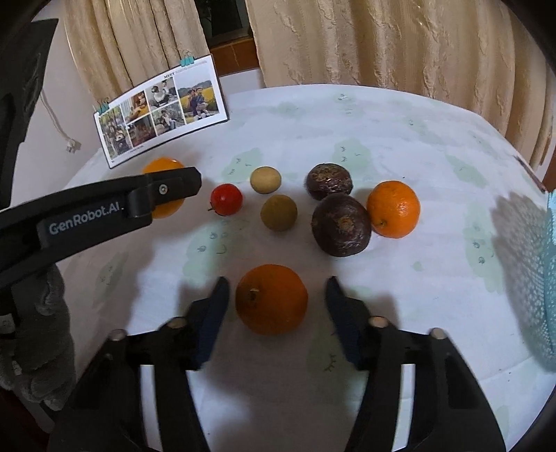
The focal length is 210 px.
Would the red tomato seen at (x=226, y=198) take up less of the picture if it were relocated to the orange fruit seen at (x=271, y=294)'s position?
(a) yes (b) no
b
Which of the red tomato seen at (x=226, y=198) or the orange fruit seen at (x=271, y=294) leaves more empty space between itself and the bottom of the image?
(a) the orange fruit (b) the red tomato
b
